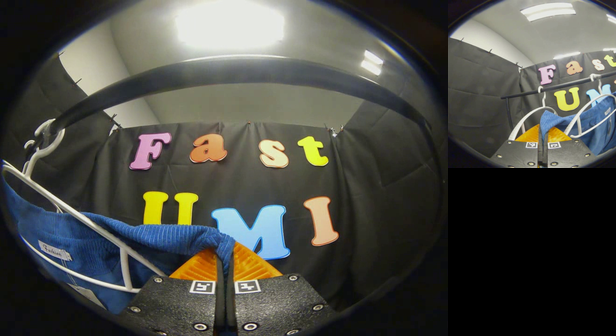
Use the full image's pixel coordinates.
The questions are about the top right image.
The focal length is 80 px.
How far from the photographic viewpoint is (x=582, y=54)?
94.0cm

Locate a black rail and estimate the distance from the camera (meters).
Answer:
(566, 85), 0.251 meters

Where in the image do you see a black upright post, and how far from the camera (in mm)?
[509,114], 374 mm

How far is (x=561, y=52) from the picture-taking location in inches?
95.15

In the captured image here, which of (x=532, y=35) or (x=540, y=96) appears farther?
(x=532, y=35)

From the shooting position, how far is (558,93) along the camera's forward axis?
874 millimetres

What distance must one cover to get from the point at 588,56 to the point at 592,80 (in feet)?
3.581

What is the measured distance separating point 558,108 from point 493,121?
764 mm

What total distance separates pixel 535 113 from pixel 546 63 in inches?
35.02

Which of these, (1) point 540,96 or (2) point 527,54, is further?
(2) point 527,54

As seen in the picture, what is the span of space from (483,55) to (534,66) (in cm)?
88.2

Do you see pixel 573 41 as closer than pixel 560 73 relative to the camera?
No

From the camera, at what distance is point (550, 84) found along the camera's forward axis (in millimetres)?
1012

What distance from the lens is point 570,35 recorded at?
152.8 centimetres

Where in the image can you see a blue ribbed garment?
(597,137)

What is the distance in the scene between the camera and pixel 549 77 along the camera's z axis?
1060 millimetres

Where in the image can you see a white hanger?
(604, 109)

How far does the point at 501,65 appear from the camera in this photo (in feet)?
3.514

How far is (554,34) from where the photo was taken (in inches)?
64.24

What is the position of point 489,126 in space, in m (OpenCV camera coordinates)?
(-0.463, 0.483, 0.563)

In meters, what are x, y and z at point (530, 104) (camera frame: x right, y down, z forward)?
(-0.028, 0.301, 0.963)
